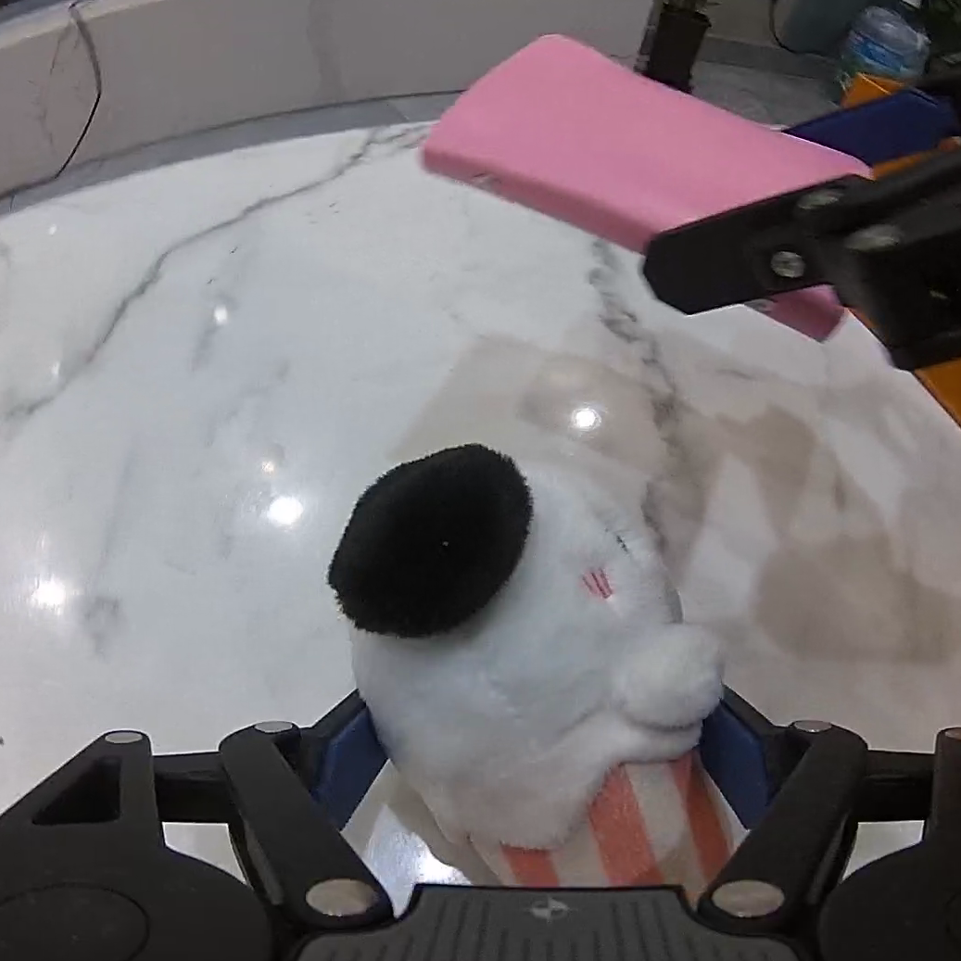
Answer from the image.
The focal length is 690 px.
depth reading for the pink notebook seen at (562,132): 5.6 inches
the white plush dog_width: 2.3 inches
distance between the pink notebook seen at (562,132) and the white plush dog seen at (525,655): 4.7 inches
